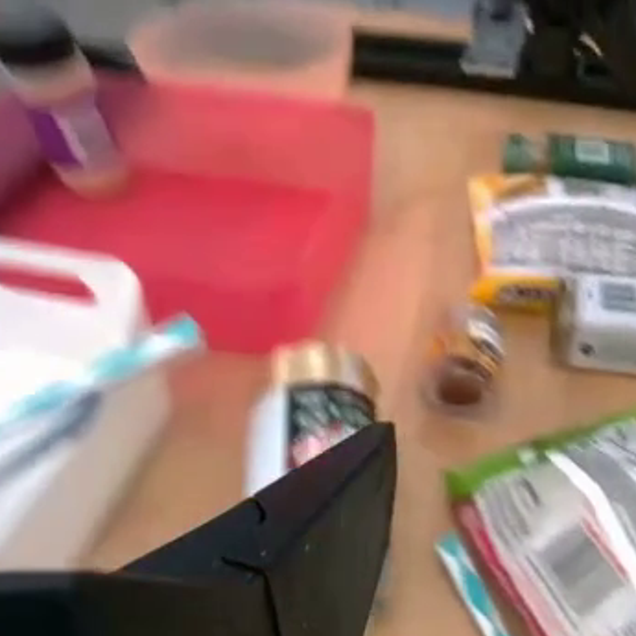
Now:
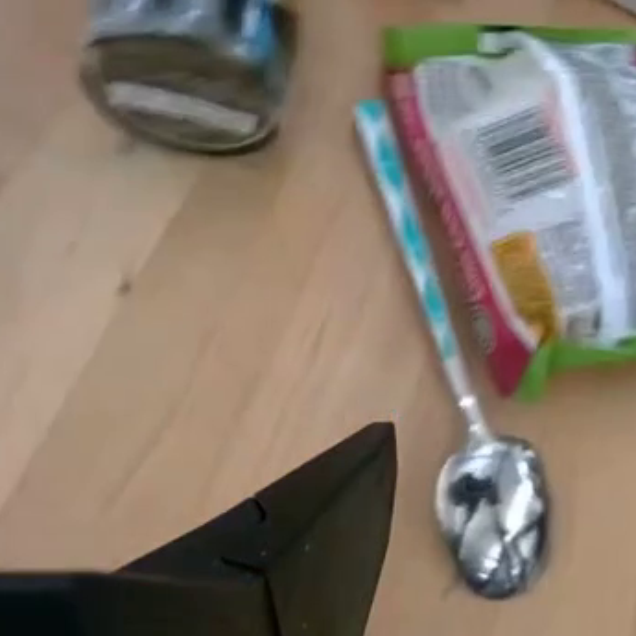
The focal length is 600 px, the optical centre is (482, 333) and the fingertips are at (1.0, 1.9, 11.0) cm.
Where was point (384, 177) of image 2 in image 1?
[474, 605]
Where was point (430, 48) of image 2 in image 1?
[482, 476]
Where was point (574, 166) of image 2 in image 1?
[622, 567]
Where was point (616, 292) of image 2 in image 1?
out of view
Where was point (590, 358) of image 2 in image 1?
out of view
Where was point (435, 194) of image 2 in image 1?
[519, 611]
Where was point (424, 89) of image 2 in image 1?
[487, 514]
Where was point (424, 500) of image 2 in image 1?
out of view
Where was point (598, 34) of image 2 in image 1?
[607, 418]
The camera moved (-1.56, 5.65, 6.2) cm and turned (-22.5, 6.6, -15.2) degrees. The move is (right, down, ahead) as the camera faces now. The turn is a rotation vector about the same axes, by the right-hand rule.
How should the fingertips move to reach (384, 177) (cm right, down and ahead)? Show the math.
Match in image 1: (474, 605)
Lens distortion: small
Without the rotation = (474, 605) rotated by (22.5, -6.6, 15.2) degrees = (372, 337)
Shift in y = 337 - 177 = 160 px
Pixels from centre = 337 - 333 = 4 px
Depth = (focal length * move down - pixels from centre * move ahead) / shift = (600 * 5.65 - 4 * 6.2) / 160 = (3390 - 24.8) / 160 = 3365.2 / 160 = 21.0 cm
Right of the camera = (x - centre x) * depth / focal length = (384 - 482) * 21.0 / 600 = -3.4 cm
Down from the camera = (y - centre y) * depth / focal length = (177 - 333) * 21.0 / 600 = -5.5 cm
From the fingertips = (right, down, depth) - fingertips = (-3.4, -5.5, 21.0) - (1.0, 1.9, 11.0) = (-4.4, -7.4, 10.0) cm
Would the fingertips close on that exact spot? no
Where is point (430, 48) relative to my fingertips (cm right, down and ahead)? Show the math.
Match in image 1: (482, 476)
Lens distortion: small
Without the rotation = (482, 476) rotated by (22.5, -6.6, 15.2) degrees = (407, 225)
Shift in y = 225 - 48 = 177 px
Pixels from centre = 225 - 333 = -108 px
Depth = (focal length * move down - pixels from centre * move ahead) / shift = (600 * 5.65 - (-108) * 6.2) / 177 = (3390 - (-669.6)) / 177 = 4059.6 / 177 = 22.9 cm
Right of the camera = (x - centre x) * depth / focal length = (430 - 482) * 22.9 / 600 = -2.0 cm
Down from the camera = (y - centre y) * depth / focal length = (48 - 333) * 22.9 / 600 = -10.9 cm
From the fingertips = (right, down, depth) - fingertips = (-2.0, -10.9, 22.9) - (1.0, 1.9, 11.0) = (-3.0, -12.8, 11.9) cm
Would the fingertips close on that exact spot? no
